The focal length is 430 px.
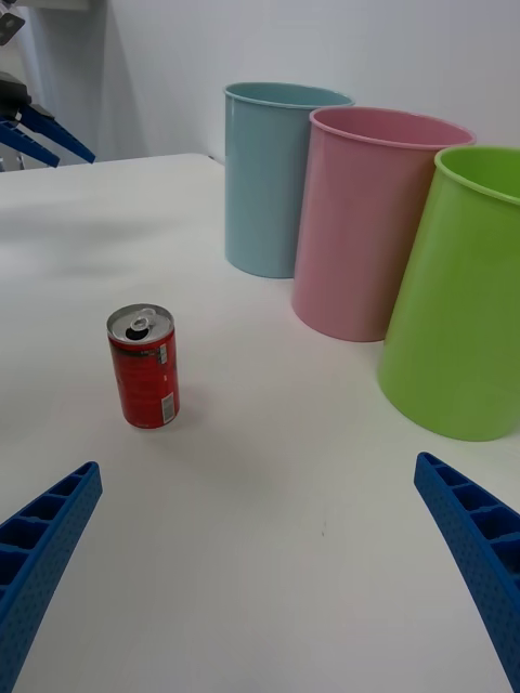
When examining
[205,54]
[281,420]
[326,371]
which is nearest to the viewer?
[281,420]

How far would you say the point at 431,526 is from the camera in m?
0.327

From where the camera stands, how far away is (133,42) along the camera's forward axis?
1222 mm

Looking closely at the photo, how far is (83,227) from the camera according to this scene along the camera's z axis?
0.688 meters

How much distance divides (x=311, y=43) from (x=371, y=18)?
5.04 inches

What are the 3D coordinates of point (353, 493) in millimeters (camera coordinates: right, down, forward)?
(80, 117, 346)

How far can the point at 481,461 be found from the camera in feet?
1.247

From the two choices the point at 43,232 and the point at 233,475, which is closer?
the point at 233,475

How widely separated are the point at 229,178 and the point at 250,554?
17.81 inches

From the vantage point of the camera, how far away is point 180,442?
373mm

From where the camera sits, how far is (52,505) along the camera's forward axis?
0.129 m

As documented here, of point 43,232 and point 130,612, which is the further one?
point 43,232

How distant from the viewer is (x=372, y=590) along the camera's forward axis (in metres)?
0.288

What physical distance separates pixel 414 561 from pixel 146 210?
2.243 feet

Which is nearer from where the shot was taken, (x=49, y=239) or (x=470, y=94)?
(x=470, y=94)

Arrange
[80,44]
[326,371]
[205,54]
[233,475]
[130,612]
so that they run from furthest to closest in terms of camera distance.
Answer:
[80,44] → [205,54] → [326,371] → [233,475] → [130,612]

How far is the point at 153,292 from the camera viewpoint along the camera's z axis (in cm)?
55.4

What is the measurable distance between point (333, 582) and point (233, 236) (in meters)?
0.453

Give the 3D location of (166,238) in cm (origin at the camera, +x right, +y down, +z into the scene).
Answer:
(-14.2, -17.7, 67.9)

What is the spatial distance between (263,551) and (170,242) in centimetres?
50.6

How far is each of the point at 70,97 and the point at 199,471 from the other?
7.035 feet

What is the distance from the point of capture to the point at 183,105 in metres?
1.097

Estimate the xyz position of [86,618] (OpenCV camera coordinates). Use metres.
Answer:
(-0.106, 0.168, 0.262)
